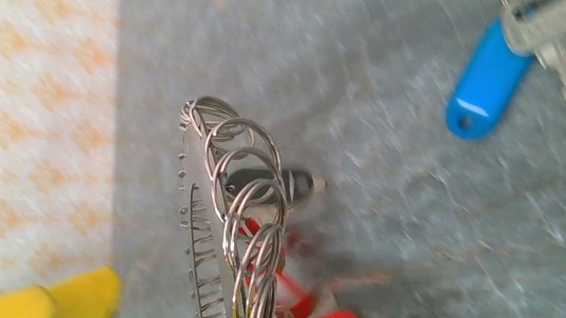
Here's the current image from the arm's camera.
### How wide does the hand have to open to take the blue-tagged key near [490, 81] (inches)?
0.8

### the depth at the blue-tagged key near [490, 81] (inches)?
5.9

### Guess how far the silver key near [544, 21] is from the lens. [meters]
0.138

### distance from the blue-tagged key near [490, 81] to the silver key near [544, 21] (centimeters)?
2.4

